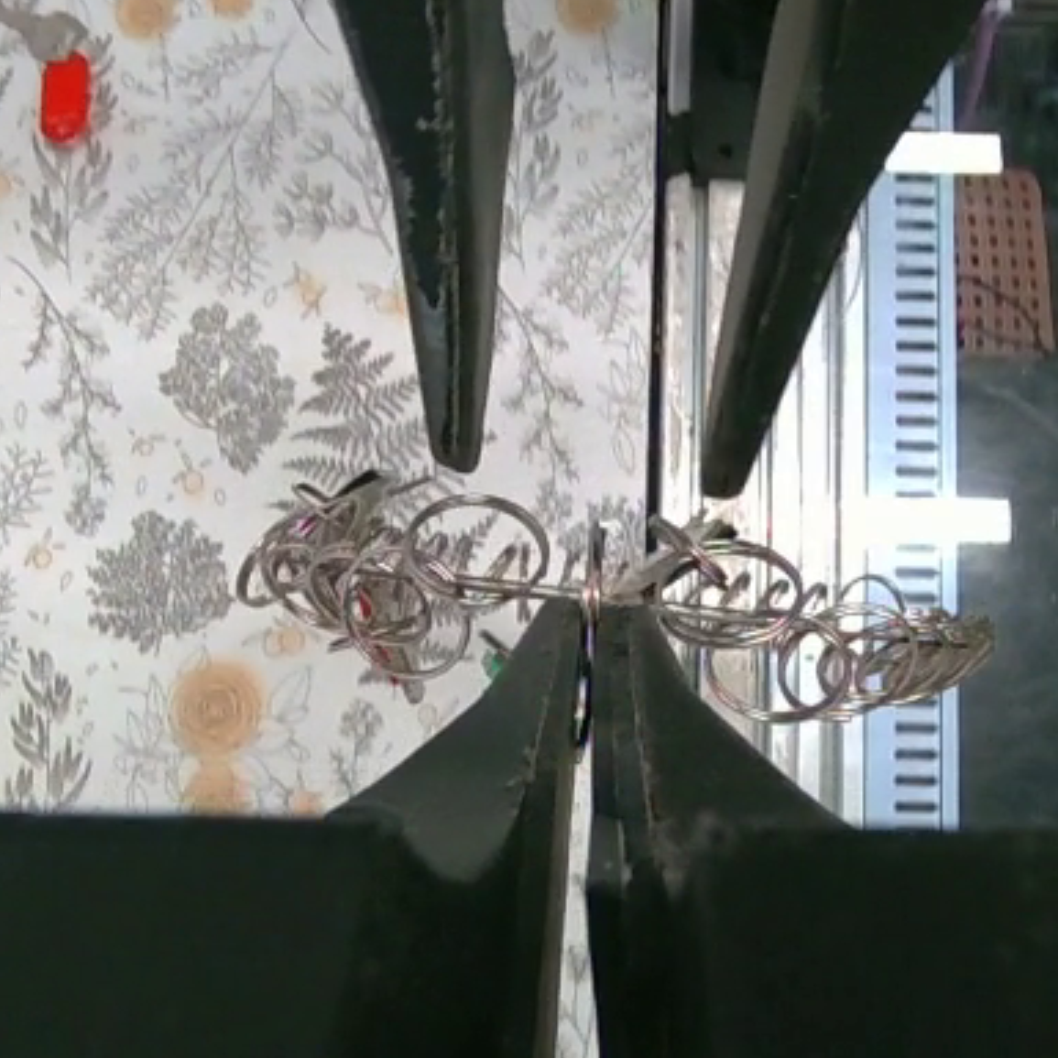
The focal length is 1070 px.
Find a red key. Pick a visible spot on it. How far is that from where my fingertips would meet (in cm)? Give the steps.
Where the fingertips would meet: at (581, 620), depth ≈ 14.9 cm
Red key: at (67, 94), depth ≈ 47.7 cm
Forward = object depth − fingertip depth = 47.7 − 14.9 = 32.8 cm
Right of the fingertips ≈ -24.0 cm
Down from the fingertips ≈ -19.5 cm
Total distance = √(forward² + right² + down²) = √(32.8² + (-24.0)² + (-19.5)²) = 45.1 cm
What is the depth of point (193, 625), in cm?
45.6
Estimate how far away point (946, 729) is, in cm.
45.4
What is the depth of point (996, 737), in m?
0.454
